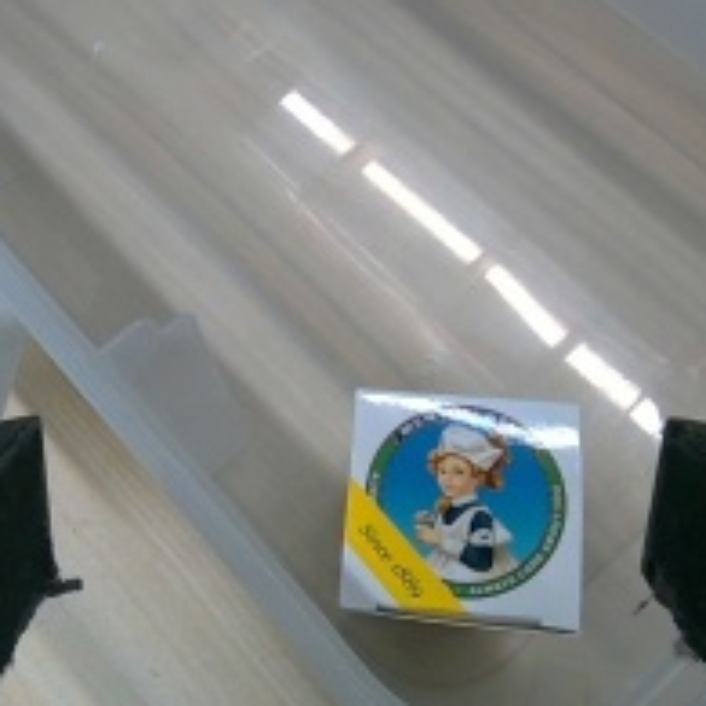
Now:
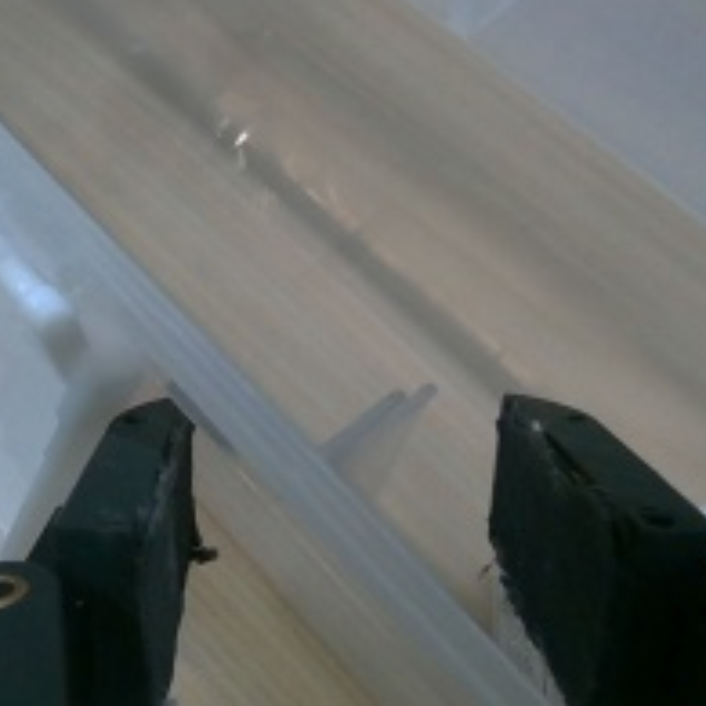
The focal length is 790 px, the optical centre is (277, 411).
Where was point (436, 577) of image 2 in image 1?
[314, 461]
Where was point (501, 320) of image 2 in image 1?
[381, 260]
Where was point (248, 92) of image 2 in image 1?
[187, 78]
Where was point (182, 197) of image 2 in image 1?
[133, 170]
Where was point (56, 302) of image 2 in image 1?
out of view
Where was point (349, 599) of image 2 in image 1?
[248, 477]
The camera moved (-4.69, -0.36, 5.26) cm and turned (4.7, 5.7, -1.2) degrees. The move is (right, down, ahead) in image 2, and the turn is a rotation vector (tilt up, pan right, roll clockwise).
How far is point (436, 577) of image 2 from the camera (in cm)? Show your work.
Match in image 1: (314, 461)
Lens distortion: small
Without the rotation = (314, 461) rotated by (-4.7, -5.7, 1.2) degrees = (234, 527)
Parallax in x = 234 - 436 = -202 px
Pixels from centre = 234 - 277 = -43 px
Depth = (focal length * move right - pixels from centre * move ahead) / parallax = (790 * (-4.69) - (-43) * 5.26) / (-202) = (-3705.1 - (-226.18)) / (-202) = -3478.92 / (-202) = 17.2 cm
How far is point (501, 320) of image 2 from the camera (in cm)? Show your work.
Match in image 1: (381, 260)
Lens distortion: small
Without the rotation = (381, 260) rotated by (-4.7, -5.7, 1.2) degrees = (303, 329)
Parallax in x = 303 - 501 = -198 px
Pixels from centre = 303 - 277 = 26 px
Depth = (focal length * move right - pixels from centre * move ahead) / parallax = (790 * (-4.69) - 26 * 5.26) / (-198) = (-3705.1 - 136.76) / (-198) = -3841.86 / (-198) = 19.4 cm
